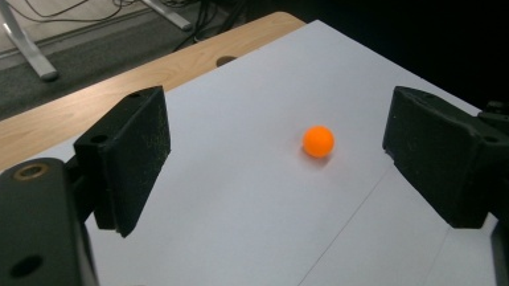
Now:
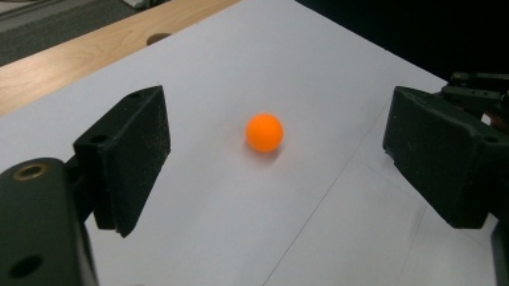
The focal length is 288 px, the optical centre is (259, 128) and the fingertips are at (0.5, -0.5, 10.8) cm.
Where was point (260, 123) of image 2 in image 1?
[316, 133]
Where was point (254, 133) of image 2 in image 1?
[310, 141]
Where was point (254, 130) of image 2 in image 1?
[310, 139]
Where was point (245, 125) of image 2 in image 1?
[302, 134]
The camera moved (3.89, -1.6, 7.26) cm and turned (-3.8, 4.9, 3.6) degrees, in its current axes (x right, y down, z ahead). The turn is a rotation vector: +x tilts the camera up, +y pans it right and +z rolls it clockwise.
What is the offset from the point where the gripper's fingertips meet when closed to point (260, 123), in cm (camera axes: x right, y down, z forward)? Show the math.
In image 1: (316, 133)
Lens distortion: small
Corrected for the turn = (316, 133) rotated by (3.8, -4.9, -3.6) degrees = (290, 111)
Disparity in x = 290 - 260 = 30 px
Pixels from centre = 290 - 259 = 31 px
Depth = (focal length × move right - pixels from centre × move ahead) / disparity = (288 × 3.89 - 31 × 7.26) / 30 = (1120.32 - 225.06) / 30 = 895.26 / 30 = 29.8 cm
Right of the camera = (x - centre x) × depth / focal length = (260 - 259) × 29.8 / 288 = 0.1 cm
Down from the camera = (y - centre y) × depth / focal length = (123 - 128) × 29.8 / 288 = -0.5 cm
Offset = (right, down, depth) - fingertips = (0.1, -0.5, 29.8) - (0.5, -0.5, 10.8) = (-0.4, 0.0, 19.0) cm
Between the fingers? no
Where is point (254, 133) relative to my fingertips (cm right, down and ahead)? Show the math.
In image 1: (310, 141)
Lens distortion: small
Corrected for the turn = (310, 141) rotated by (3.8, -4.9, -3.6) degrees = (285, 119)
Disparity in x = 285 - 254 = 31 px
Pixels from centre = 285 - 259 = 26 px
Depth = (focal length × move right - pixels from centre × move ahead) / disparity = (288 × 3.89 - 26 × 7.26) / 31 = (1120.32 - 188.76) / 31 = 931.56 / 31 = 30.1 cm
Right of the camera = (x - centre x) × depth / focal length = (254 - 259) × 30.1 / 288 = -0.5 cm
Down from the camera = (y - centre y) × depth / focal length = (133 - 128) × 30.1 / 288 = 0.5 cm
Offset = (right, down, depth) - fingertips = (-0.5, 0.5, 30.1) - (0.5, -0.5, 10.8) = (-1.0, 1.0, 19.3) cm
Between the fingers? no
